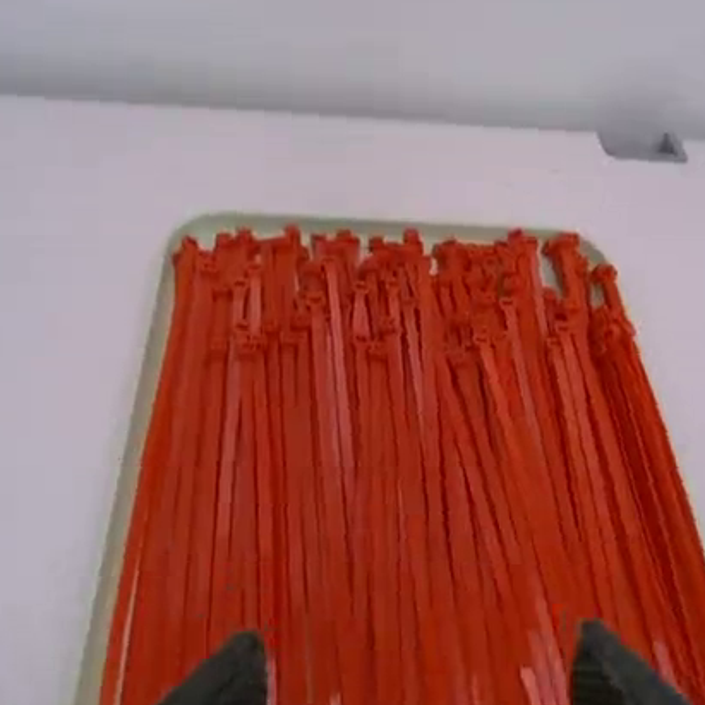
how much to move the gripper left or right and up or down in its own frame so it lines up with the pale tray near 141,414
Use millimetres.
130 millimetres to the left / 64 millimetres down
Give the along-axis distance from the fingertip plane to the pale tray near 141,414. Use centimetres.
21.4 centimetres
